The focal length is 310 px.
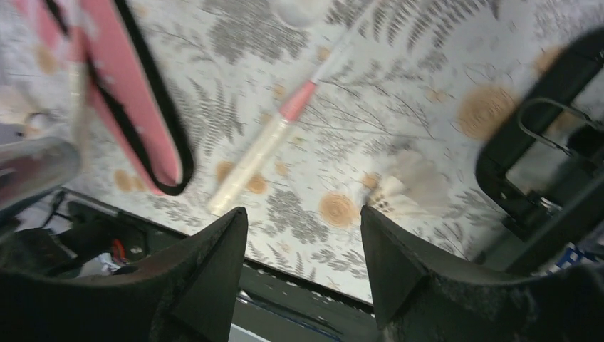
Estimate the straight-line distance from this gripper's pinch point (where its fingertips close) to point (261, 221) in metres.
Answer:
0.256

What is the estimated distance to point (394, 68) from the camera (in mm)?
275

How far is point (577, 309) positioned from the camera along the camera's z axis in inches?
1.35

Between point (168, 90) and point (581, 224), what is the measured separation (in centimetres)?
42.9

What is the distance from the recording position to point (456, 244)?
0.301 meters

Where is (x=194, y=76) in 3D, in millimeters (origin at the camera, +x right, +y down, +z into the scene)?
(-132, -117, 367)

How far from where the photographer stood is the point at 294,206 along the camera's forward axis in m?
0.367

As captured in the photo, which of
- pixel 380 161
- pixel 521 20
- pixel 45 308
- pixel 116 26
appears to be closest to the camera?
pixel 45 308

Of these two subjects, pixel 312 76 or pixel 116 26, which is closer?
pixel 312 76

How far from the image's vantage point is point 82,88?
0.418 meters

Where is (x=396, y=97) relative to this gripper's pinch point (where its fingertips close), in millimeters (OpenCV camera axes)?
(85, -88, 132)

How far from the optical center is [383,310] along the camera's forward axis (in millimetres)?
107

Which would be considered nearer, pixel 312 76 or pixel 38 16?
pixel 312 76

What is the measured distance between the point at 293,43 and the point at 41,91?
0.469m

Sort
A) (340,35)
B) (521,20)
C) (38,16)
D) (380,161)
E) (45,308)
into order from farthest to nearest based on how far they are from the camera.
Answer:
(38,16)
(380,161)
(340,35)
(521,20)
(45,308)

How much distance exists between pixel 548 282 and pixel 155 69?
0.431 meters

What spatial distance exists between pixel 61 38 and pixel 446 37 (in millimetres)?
484

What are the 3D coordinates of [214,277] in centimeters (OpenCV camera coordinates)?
(-2.8, 3.2, 9.6)

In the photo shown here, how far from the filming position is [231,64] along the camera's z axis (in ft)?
1.118

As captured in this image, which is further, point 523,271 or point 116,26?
point 116,26

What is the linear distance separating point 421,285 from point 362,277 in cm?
30.5

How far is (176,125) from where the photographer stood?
38.6cm

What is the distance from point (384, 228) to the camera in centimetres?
11.0

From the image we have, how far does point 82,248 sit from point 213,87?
35.3cm

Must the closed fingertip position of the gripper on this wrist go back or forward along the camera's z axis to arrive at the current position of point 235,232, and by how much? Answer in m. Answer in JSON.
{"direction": "back", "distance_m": 0.026}

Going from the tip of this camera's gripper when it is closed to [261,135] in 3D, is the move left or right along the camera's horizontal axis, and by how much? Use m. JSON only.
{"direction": "left", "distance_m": 0.046}

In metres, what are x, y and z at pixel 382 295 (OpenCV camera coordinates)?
(0.027, 0.043, 0.108)
